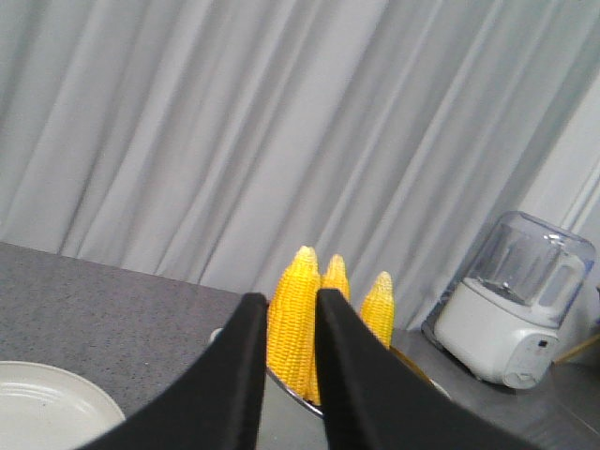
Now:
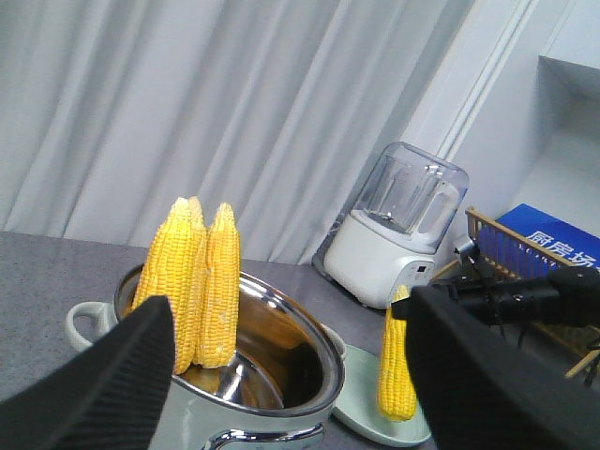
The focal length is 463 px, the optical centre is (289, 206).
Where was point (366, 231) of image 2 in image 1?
[480, 299]
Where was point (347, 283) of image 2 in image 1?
[459, 353]
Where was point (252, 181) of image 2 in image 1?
[363, 243]
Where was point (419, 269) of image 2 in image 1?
[540, 343]
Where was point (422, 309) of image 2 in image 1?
on the gripper
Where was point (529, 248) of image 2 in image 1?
out of view
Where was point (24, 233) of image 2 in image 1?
[170, 278]
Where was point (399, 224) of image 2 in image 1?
[517, 295]
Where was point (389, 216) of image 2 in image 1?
[506, 286]
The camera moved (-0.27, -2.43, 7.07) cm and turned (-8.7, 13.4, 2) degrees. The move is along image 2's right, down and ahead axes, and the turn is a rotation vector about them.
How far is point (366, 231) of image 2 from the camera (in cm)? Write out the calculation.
Same point in image 1: (480, 299)
Lens distortion: small
Without the rotation = (480, 299) rotated by (8.7, -13.4, -2) degrees = (362, 219)
Disparity in y = 219 - 231 = -12 px
Pixels from centre = 219 - 206 = 13 px
Depth = (focal length * move down - pixels from centre * move ahead) / disparity = (463 * (-2.43) - 13 * 7.07) / (-12) = (-1125.09 - 91.91) / (-12) = -1217 / (-12) = 101.4 cm
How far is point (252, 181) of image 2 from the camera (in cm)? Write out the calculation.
Same point in image 1: (363, 243)
Lens distortion: small
Without the rotation = (363, 243) rotated by (8.7, -13.4, -2) degrees = (254, 172)
Disparity in y = 172 - 181 = -9 px, too small to triangulate
Estimated depth ≈ 91.7 cm
